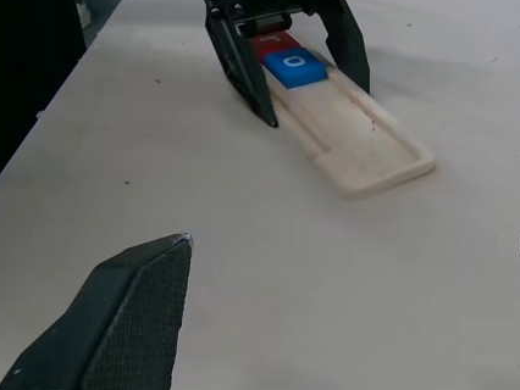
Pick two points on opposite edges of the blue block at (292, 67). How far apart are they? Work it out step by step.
True span ≈ 3.3 cm
Endpoints: (272, 72), (320, 62)
Span in pixels = √((320 − 272)² + (72 − 62)²) = 49 px
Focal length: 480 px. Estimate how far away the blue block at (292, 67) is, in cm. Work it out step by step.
Distance from the camera = focal length × true span ÷ span in pixels = 480 × 3.3 ÷ 49 = 32.3 cm
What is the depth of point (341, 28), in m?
0.310
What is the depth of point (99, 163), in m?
0.240
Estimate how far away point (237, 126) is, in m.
0.266
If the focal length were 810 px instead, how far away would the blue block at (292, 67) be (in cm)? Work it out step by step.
Distance from the camera = focal length × true span ÷ span in pixels = 810 × 3.3 ÷ 49 = 54.6 cm
